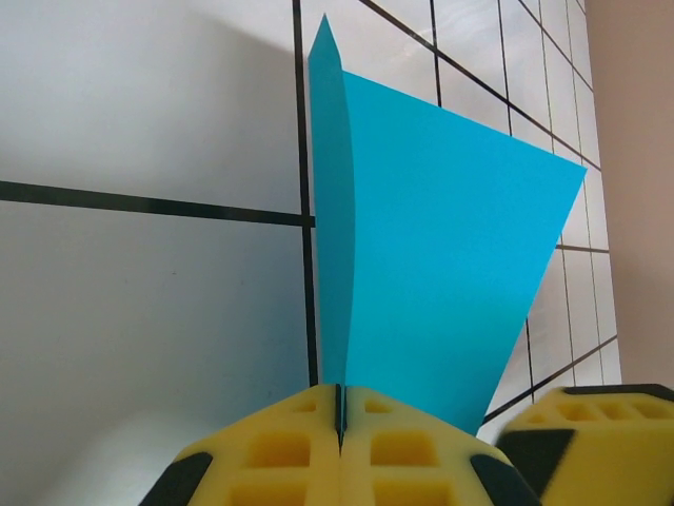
Input: what is distance of point column 232, row 187 to the camera
Measure in inches. Roughly is fine. Number only.
Output: 5
Input: Work out how far point column 517, row 435 is from the camera's viewpoint. Measure in inches. Roughly is fine. Number only.
Output: 5
Input: How far from the camera would you say point column 448, row 39 is, in inches? Roughly is fine. Number only.
Output: 9
